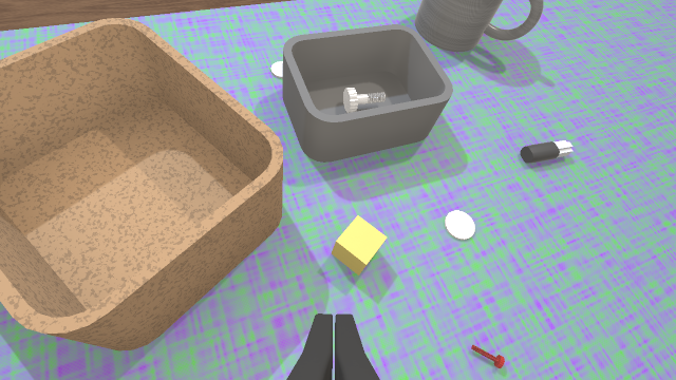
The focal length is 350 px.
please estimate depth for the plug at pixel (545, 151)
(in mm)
286mm
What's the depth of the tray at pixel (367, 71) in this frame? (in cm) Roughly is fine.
31cm
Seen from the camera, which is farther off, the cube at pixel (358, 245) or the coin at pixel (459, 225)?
the coin
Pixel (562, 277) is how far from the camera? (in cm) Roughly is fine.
25cm
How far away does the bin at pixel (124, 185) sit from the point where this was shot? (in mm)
230mm
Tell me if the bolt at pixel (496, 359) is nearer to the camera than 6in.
no
